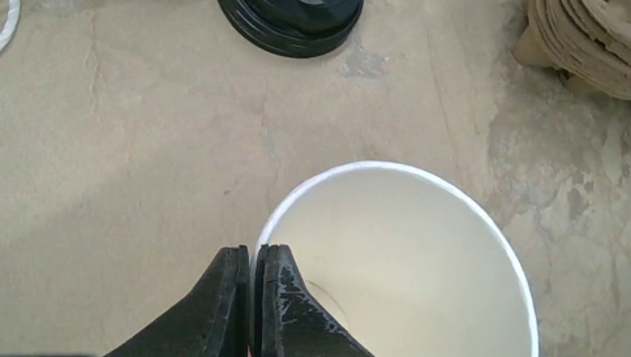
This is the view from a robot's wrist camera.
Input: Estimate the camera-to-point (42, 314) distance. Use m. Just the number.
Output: 0.242
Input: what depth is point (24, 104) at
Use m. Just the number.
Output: 0.262
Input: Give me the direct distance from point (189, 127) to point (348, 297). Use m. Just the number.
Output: 0.137
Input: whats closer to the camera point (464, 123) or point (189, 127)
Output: point (189, 127)
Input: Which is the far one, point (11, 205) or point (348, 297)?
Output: point (11, 205)
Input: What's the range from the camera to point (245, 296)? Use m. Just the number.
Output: 0.111
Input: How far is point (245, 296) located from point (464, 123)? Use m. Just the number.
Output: 0.277
